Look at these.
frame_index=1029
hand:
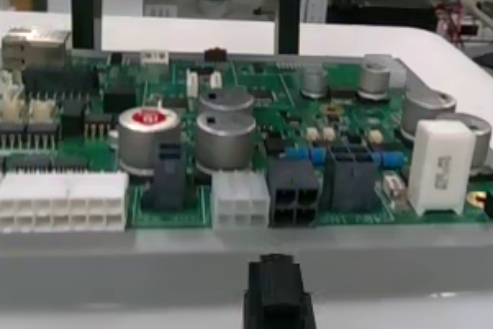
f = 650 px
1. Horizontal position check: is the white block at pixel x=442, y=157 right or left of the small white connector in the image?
right
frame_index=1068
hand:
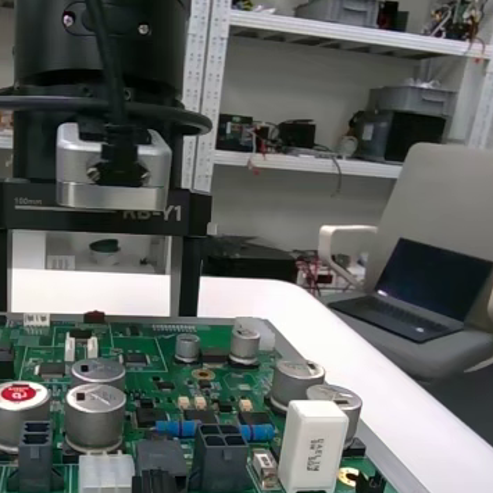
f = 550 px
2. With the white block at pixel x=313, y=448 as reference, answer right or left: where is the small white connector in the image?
left
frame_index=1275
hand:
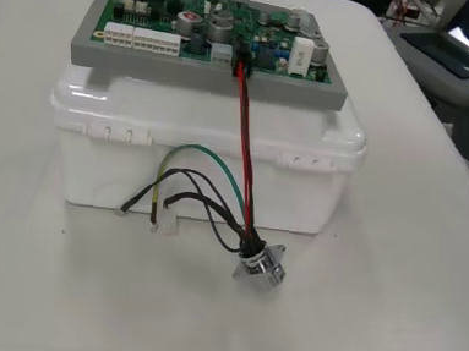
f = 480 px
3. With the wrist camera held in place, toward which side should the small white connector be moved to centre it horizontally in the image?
right
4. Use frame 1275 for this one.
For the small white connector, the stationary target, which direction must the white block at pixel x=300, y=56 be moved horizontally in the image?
left
